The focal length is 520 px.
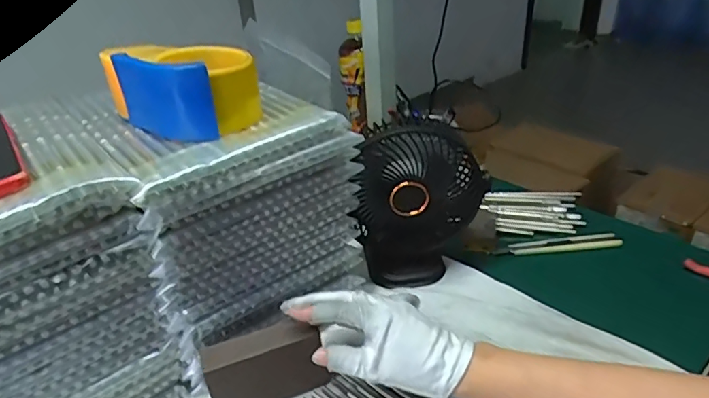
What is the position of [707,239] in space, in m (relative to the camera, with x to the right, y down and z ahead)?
(0.736, 0.085, 1.076)

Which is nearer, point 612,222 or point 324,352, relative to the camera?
point 324,352

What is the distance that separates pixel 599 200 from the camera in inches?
52.45

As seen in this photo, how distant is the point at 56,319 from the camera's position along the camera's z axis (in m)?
0.372

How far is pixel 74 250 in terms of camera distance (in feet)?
1.171

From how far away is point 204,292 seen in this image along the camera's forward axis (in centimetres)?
42.7

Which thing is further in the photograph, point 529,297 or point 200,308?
point 529,297

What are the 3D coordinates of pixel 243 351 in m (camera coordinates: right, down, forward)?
(-0.093, 0.127, 0.430)

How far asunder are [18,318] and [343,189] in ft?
0.880

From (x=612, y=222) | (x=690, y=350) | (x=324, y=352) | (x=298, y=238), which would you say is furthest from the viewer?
(x=612, y=222)

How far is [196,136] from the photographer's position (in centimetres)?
41.3

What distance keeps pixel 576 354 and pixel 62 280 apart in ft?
1.397

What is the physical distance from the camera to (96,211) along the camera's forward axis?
36.8 cm

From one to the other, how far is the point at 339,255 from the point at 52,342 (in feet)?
0.811

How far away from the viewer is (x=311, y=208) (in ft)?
1.508

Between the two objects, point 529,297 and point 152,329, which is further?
point 529,297

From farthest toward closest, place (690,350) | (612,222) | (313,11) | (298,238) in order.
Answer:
1. (313,11)
2. (612,222)
3. (690,350)
4. (298,238)

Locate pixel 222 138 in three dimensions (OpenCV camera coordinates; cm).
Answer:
(-10.5, -4.8, 40.9)

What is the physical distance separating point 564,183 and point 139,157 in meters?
1.344

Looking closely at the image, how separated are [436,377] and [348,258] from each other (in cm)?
16.3

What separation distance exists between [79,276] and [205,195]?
103 mm

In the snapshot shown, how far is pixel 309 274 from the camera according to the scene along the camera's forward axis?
1.603 feet

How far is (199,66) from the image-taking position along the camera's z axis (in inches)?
15.02
